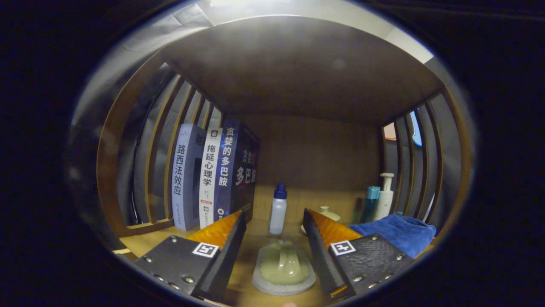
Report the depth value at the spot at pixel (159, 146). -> About 362 mm
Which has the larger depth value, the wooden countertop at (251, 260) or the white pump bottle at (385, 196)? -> The white pump bottle
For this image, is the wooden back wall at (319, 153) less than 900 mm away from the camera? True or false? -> True
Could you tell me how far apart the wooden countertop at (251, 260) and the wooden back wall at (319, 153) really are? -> About 345 mm
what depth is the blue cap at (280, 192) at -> About 285 mm
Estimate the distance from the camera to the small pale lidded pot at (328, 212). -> About 282 mm
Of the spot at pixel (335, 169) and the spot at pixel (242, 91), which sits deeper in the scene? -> The spot at pixel (335, 169)
